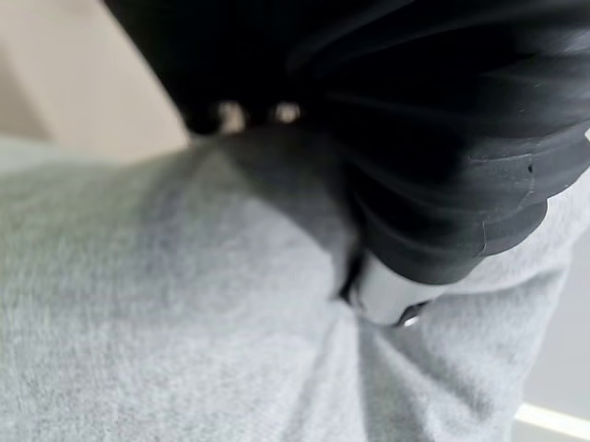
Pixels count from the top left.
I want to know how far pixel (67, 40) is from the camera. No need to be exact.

Roughly 7 inches from the viewpoint.

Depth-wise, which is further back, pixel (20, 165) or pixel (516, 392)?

That would be pixel (516, 392).

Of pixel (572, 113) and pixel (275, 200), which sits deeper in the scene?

Pixel (275, 200) is the more distant one.

